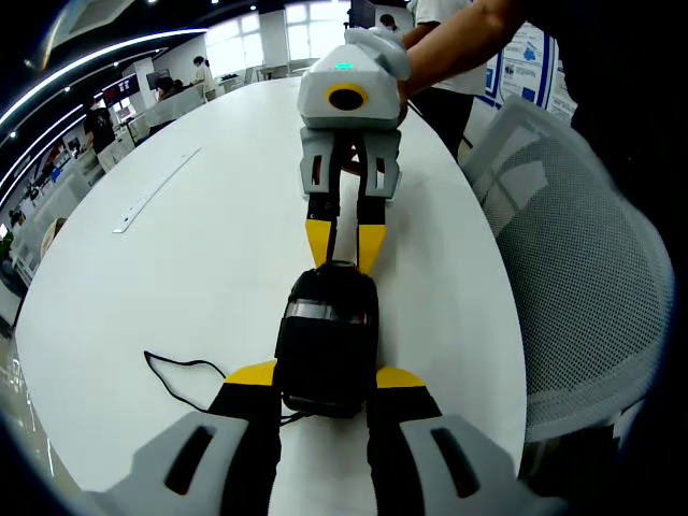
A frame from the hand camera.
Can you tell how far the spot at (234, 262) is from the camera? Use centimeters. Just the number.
22.0
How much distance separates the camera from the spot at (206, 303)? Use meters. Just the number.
0.191
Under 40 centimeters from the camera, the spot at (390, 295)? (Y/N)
Y
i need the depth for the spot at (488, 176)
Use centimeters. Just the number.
30.7
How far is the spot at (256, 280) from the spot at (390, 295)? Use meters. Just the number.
0.125
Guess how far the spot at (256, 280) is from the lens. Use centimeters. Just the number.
20.8
